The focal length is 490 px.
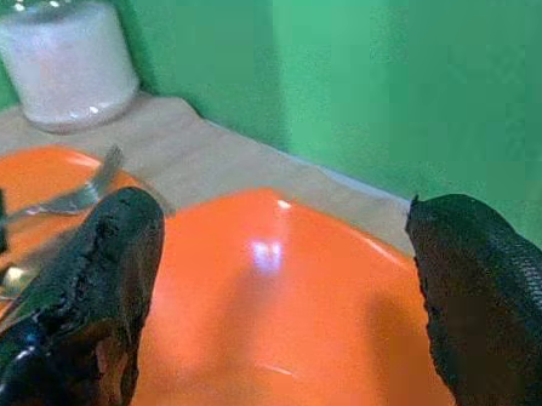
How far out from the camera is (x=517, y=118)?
0.718 ft

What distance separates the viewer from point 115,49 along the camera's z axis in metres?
0.418

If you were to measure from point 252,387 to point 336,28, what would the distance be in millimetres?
188

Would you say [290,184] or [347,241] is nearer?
[347,241]

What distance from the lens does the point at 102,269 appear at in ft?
0.235

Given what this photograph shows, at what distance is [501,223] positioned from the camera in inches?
3.18

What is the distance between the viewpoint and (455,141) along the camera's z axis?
250 millimetres

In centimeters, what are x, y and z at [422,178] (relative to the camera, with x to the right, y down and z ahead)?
(8.6, -1.4, 28.2)

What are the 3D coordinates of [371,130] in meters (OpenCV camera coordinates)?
(0.059, -0.043, 0.290)

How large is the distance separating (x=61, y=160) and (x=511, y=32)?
1.026ft

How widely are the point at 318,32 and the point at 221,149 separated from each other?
0.133m

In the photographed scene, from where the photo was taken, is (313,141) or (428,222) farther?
(313,141)

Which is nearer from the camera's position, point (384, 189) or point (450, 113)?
point (450, 113)

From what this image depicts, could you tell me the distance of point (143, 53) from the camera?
1.471 ft

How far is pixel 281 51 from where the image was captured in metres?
0.310

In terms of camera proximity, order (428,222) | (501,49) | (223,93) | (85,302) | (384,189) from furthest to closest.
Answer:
(223,93)
(384,189)
(501,49)
(428,222)
(85,302)

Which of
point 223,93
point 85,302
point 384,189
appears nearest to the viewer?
point 85,302

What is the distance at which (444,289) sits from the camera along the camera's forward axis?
8.9 cm

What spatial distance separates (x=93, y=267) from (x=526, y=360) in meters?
0.060

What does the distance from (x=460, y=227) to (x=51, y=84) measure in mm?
406

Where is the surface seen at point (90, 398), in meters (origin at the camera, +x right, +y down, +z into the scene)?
(-0.025, 0.026, 0.067)

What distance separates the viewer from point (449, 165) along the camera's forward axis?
0.862 feet

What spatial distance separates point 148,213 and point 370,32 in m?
0.200
